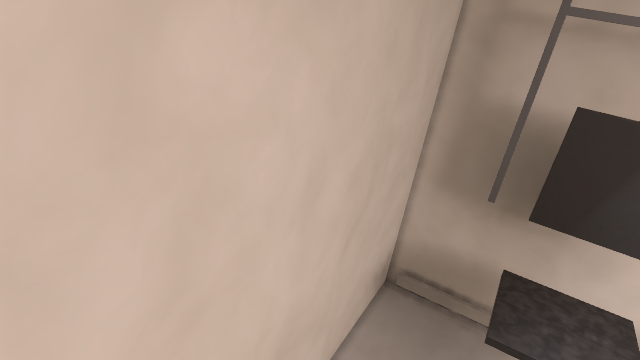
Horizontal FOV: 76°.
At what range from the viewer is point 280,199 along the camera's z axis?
92.9 cm

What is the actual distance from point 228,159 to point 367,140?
692 millimetres

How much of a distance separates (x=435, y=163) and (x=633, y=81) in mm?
862

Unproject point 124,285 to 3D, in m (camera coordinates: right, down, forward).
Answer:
(-0.281, 0.152, 0.593)

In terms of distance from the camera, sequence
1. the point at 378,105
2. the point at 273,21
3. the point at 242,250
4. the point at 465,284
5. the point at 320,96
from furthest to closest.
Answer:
1. the point at 465,284
2. the point at 378,105
3. the point at 320,96
4. the point at 242,250
5. the point at 273,21

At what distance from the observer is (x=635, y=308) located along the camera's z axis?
6.130ft

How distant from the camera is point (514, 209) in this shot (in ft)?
6.53

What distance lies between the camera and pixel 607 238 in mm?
1569

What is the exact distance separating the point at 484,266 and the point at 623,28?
1.22 metres

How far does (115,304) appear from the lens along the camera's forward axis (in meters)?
0.59

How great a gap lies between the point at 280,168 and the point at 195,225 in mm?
248

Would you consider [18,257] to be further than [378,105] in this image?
No

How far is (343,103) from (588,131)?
1008 millimetres

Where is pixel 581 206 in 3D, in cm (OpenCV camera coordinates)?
(100.0, 10.1, 157.8)

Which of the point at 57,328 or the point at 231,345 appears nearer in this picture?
the point at 57,328

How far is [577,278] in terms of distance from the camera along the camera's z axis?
1950 millimetres

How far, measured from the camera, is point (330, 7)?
0.83 m

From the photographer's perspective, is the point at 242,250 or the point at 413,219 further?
the point at 413,219

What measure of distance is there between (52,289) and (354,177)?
0.95 meters

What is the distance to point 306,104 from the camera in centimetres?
88.5

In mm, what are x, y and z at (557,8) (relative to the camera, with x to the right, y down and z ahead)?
(956, -691, 1661)

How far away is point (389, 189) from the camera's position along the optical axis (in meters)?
1.80

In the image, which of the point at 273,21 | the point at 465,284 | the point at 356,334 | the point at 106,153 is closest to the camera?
the point at 106,153
